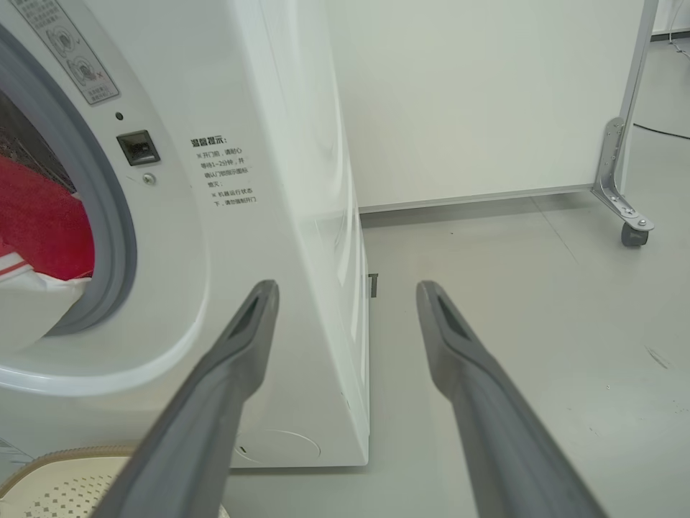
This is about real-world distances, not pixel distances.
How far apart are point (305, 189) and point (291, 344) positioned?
0.457 ft

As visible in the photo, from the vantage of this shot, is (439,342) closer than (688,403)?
Yes

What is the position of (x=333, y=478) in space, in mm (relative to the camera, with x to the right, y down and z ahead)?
(-17, 310, 477)

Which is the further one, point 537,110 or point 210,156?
point 537,110

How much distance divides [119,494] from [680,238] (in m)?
1.077

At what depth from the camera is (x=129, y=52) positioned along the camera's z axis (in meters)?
0.189

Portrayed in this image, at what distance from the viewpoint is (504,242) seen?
34.61 inches

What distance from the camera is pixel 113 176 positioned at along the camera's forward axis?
9.80 inches

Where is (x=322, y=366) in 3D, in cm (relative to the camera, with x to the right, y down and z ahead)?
(-2.3, 10.4, 33.9)

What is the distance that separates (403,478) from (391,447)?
4.6cm

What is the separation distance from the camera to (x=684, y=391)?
0.507 m

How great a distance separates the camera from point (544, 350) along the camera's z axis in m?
0.608

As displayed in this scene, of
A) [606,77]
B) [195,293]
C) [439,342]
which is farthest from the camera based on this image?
[606,77]

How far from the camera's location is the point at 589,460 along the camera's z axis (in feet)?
1.482

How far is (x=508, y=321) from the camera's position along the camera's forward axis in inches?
26.54

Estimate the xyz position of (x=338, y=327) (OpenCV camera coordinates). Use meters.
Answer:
(-0.008, 0.067, 0.347)

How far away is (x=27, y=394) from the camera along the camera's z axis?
382 millimetres

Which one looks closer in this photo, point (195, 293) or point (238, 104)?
point (238, 104)

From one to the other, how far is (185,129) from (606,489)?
59.5 centimetres

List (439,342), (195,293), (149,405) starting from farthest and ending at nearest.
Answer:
1. (149,405)
2. (195,293)
3. (439,342)

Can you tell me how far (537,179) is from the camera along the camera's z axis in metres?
0.872

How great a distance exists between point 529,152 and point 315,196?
2.298 ft

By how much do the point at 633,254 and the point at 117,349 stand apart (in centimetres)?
96.4
